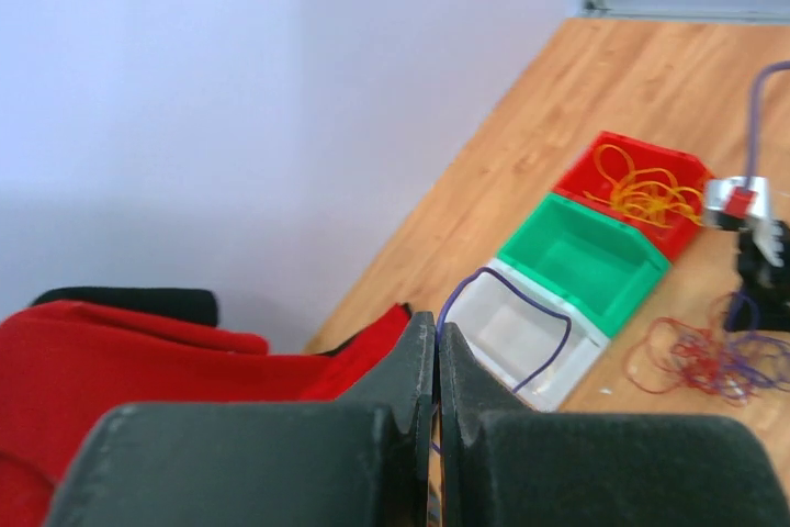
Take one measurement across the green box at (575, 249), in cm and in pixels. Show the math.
Real span: about 18.4 cm
Endpoints: (529, 216), (644, 299)
Span in the image = sqrt((644 - 529)^2 + (299 - 216)^2) = 142 px
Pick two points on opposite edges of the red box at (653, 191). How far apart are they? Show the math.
Real span: about 16.9 cm
Endpoints: (586, 151), (692, 215)
Span in the image = sqrt((692 - 586)^2 + (215 - 151)^2) = 124 px
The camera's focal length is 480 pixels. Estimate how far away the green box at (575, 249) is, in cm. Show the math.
Depth = focal length * real span / span in the image = 480 * 18.4 / 142 = 62.2 cm
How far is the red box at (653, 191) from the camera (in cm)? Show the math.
Depth = focal length * real span / span in the image = 480 * 16.9 / 124 = 65.4 cm
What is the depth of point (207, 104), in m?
0.603
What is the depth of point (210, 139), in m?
0.620
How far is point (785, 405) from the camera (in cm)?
47.8
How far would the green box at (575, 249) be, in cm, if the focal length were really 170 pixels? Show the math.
Depth = focal length * real span / span in the image = 170 * 18.4 / 142 = 22.0 cm
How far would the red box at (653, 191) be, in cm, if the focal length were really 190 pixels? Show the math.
Depth = focal length * real span / span in the image = 190 * 16.9 / 124 = 25.9 cm
